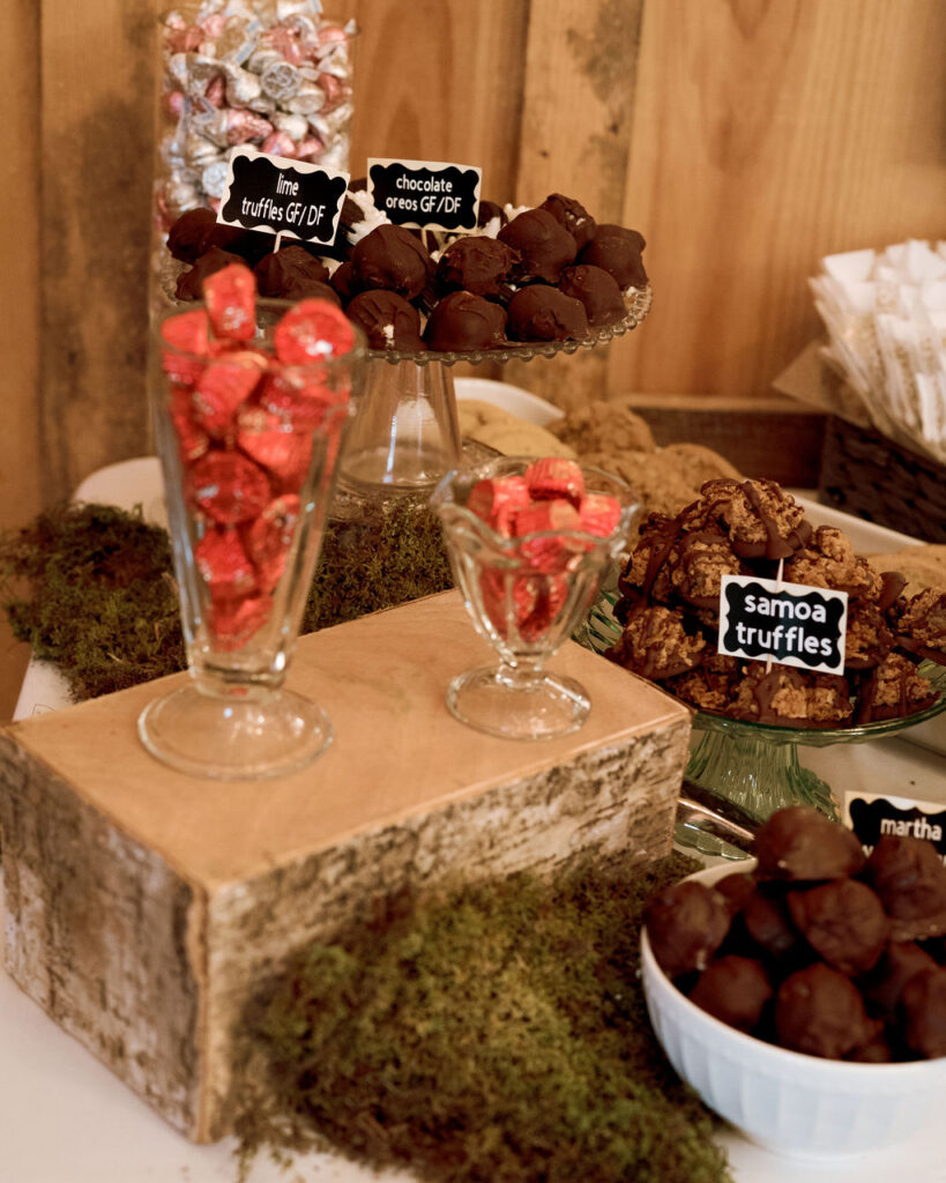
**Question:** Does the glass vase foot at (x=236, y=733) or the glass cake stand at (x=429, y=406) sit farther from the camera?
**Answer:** the glass cake stand

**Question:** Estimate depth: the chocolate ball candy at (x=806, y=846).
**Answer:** approx. 70.3 cm

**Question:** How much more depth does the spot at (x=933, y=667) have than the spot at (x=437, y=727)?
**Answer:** approx. 13.9 cm

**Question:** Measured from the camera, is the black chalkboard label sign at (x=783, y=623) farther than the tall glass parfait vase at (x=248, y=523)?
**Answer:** yep

